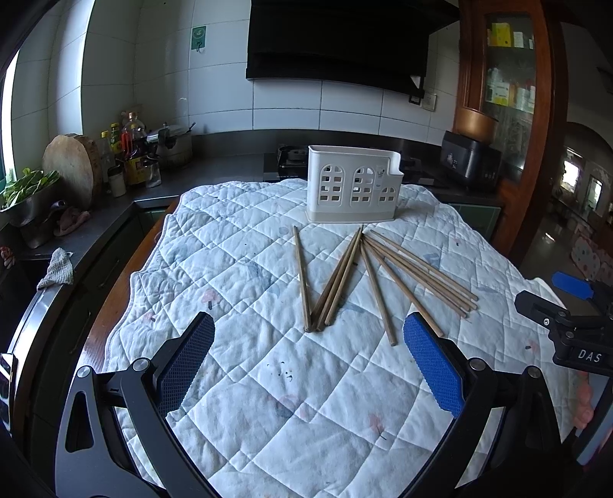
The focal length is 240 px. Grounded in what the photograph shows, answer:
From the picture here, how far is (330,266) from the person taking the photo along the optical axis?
1.161ft

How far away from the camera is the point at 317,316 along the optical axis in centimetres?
27.2

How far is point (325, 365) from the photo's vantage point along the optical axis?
219 mm

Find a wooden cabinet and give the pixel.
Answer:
[506,96]

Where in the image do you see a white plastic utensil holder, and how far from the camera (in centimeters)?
[353,186], 42.9 centimeters

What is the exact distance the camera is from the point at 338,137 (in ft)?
3.59

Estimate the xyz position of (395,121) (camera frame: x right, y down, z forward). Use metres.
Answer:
(0.472, -0.691, 1.096)

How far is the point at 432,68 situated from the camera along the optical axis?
3.000 ft

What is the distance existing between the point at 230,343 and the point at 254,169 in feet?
2.41

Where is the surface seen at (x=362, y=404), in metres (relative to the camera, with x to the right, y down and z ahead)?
(0.050, 0.147, 0.183)

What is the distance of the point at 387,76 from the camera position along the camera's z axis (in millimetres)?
893

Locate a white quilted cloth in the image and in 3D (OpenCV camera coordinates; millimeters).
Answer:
(249, 383), at (-57, 131, 196)

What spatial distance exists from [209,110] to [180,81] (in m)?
0.24

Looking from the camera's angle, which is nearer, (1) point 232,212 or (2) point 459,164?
(1) point 232,212

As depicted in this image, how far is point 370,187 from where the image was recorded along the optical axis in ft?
1.43

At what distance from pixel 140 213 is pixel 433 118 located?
1.51 m

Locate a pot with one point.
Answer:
[174,144]

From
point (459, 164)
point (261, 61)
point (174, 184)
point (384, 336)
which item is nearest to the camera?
point (384, 336)

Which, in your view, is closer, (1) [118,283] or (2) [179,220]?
(1) [118,283]

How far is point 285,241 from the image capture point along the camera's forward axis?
0.41 meters

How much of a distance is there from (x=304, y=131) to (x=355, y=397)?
3.682ft

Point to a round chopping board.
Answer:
[71, 165]
